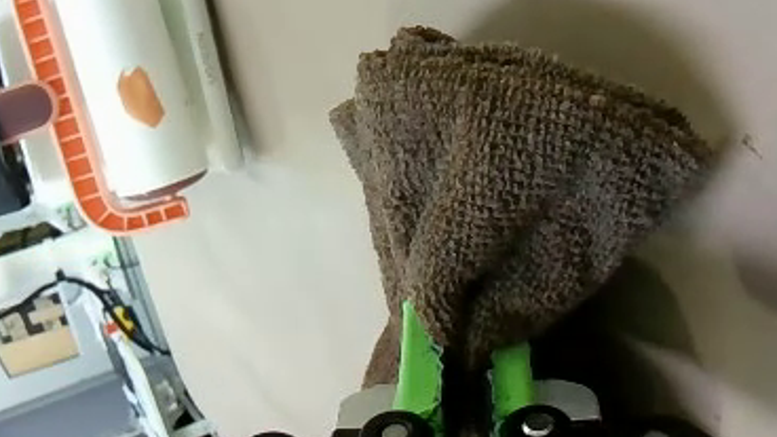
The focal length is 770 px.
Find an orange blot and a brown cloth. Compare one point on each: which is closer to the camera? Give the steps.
Orange blot: at (138, 91), depth ~ 30.8 cm
Brown cloth: at (514, 169), depth ~ 11.7 cm
Depths: 11.7 < 30.8
Closer to the camera: brown cloth
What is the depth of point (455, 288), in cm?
12.2
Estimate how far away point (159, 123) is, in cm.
31.2
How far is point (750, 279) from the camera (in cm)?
12.3
